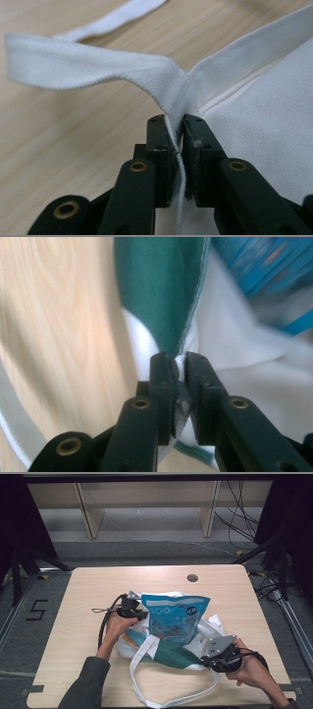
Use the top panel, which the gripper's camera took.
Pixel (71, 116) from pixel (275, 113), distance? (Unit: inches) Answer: 6.2 inches
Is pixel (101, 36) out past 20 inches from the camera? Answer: No
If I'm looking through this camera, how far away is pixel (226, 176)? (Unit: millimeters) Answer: 66 millimeters
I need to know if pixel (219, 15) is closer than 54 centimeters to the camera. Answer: Yes
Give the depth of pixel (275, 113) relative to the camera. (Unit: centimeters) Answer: 16.6 centimeters
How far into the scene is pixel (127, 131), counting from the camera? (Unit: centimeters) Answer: 16.0 centimeters
